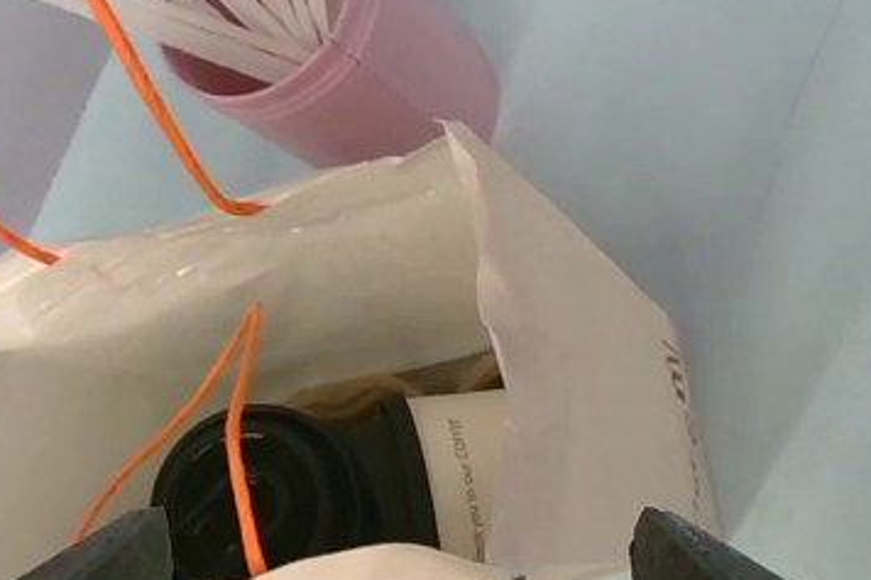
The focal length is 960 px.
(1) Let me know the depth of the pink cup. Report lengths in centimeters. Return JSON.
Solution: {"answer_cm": 42.6}
